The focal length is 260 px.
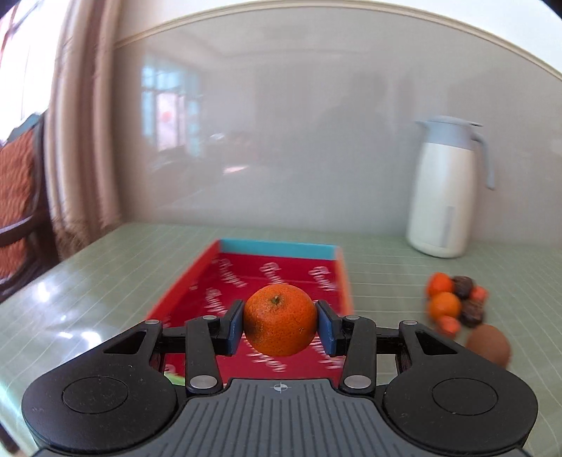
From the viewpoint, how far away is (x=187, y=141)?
0.56 meters

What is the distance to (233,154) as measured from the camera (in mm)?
561

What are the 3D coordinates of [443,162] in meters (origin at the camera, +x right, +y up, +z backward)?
(0.290, 0.144, -0.388)

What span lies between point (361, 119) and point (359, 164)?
0.325 ft

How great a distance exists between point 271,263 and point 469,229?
15.56 inches

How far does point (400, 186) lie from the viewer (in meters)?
0.52

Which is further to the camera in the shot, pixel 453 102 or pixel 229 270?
pixel 453 102

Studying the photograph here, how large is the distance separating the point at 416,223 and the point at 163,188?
0.59 m

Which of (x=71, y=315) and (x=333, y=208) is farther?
(x=333, y=208)

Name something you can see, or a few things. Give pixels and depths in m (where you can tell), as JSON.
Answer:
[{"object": "tangerine", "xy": [280, 320], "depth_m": 0.113}, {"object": "red box", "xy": [281, 278]}]

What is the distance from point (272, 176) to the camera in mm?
564

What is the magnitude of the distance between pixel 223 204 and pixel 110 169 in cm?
33.1

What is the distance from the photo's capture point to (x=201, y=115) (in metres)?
0.54

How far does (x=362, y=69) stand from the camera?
44.8 cm

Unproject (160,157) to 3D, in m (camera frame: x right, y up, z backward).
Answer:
(-0.303, 0.215, -0.589)

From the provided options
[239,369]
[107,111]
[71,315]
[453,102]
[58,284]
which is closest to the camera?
[239,369]

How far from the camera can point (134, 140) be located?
1.906 ft

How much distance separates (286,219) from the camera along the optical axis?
0.59 m
